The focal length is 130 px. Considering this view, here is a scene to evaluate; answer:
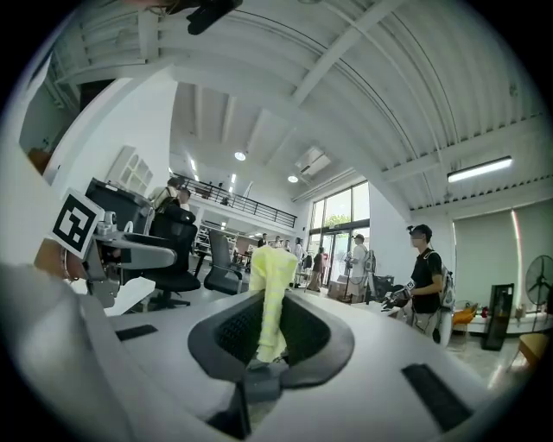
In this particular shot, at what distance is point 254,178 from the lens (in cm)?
663.1

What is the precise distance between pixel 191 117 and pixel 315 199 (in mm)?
7239

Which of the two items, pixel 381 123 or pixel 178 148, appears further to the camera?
pixel 178 148

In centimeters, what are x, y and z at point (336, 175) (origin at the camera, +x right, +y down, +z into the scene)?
(257.6, -216.8, 514.9)

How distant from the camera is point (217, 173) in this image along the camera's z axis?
19.563 ft

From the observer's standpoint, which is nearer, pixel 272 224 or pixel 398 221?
pixel 398 221

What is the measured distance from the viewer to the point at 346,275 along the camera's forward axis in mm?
3835

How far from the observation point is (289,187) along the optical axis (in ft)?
24.941

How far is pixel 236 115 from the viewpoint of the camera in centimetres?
429.0

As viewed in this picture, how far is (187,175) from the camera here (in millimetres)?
5410

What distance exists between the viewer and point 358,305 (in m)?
1.243

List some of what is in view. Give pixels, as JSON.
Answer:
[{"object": "yellow towelling cloth", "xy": [271, 293]}]

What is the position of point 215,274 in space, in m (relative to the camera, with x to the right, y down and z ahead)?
(-0.652, 0.515, 1.268)

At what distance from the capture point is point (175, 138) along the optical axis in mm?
4524

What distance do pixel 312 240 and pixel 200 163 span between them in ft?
22.009

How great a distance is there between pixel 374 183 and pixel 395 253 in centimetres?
229.6

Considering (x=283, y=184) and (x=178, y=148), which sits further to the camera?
(x=283, y=184)

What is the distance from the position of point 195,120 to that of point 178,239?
5860mm
